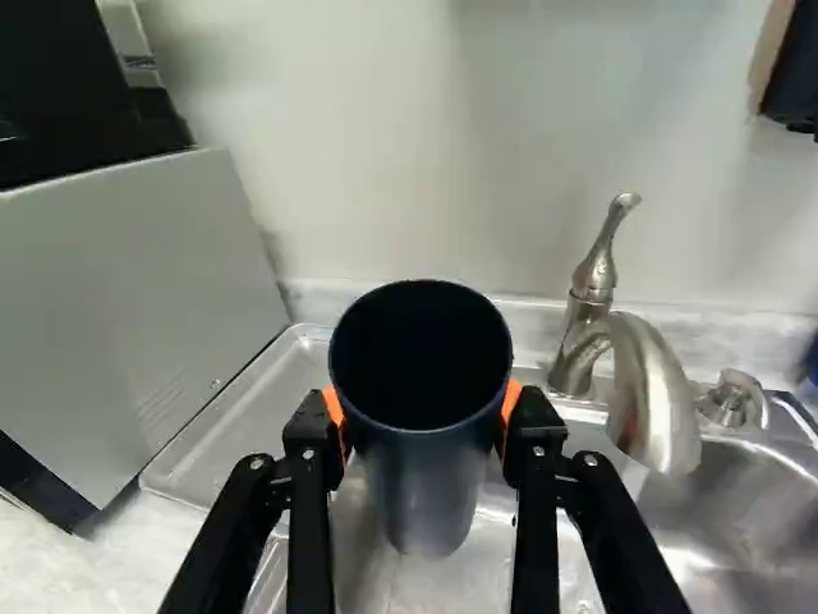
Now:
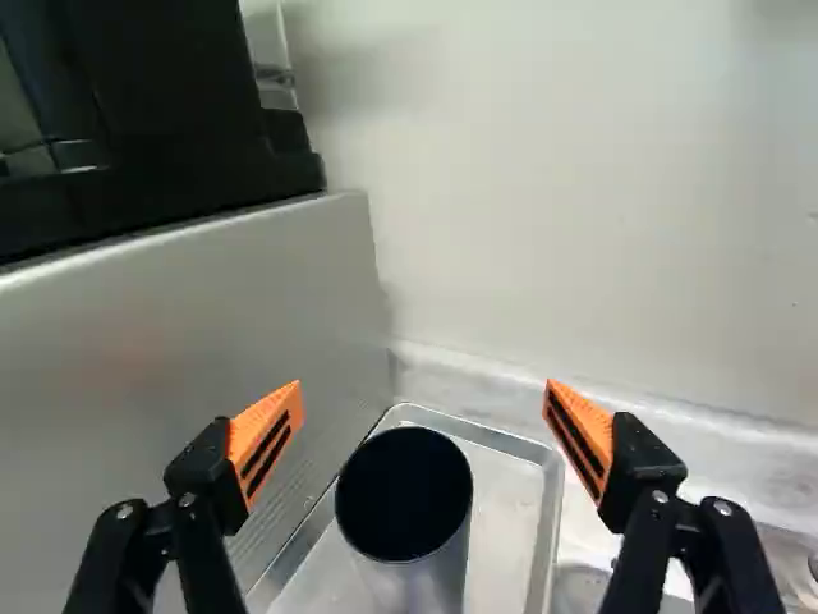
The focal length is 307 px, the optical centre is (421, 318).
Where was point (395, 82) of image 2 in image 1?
[239, 60]
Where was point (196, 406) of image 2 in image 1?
[107, 293]
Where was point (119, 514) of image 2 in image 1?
on the gripper
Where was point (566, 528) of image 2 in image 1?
hidden
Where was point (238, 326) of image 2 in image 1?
[129, 243]
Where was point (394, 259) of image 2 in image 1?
[270, 206]
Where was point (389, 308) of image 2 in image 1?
[276, 249]
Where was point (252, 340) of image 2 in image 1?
[142, 254]
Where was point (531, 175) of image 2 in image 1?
[349, 131]
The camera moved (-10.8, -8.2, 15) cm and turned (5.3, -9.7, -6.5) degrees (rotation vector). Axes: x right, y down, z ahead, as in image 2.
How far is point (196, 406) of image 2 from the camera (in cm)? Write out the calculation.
In image 1: (107, 293)
Lens distortion: small
With the camera's turn undone = (107, 293) rotated by (-5.3, 9.7, 6.5) degrees = (203, 295)
Parallax in y = 295 - 406 = -111 px
Pixels from centre = 295 - 318 = -23 px
Depth = (focal length × move down - pixels from centre × move ahead) / parallax = (307 × (-8.2) - (-23) × 15) / (-111) = (-2517.4 - (-345)) / (-111) = -2172.4 / (-111) = 19.6 cm
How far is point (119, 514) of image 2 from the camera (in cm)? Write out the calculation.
In image 1: it moves with the camera, so can't triangulate
Depth by eye ≈ 9.8 cm
